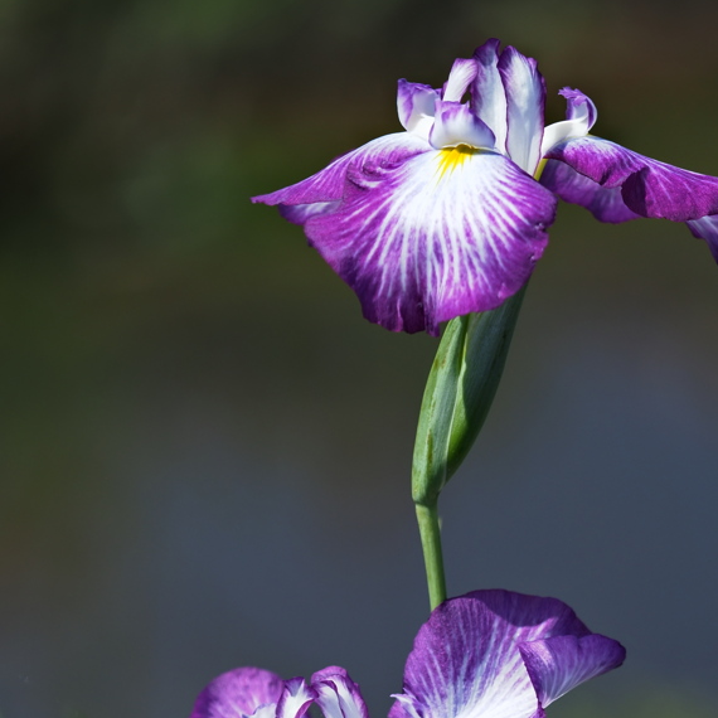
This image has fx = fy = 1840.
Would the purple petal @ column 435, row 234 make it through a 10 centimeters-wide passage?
yes
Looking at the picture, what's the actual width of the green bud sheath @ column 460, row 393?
about 1.7 centimeters
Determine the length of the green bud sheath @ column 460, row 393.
about 6.4 centimeters
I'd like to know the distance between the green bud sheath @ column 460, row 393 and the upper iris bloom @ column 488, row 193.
about 5.2 centimeters
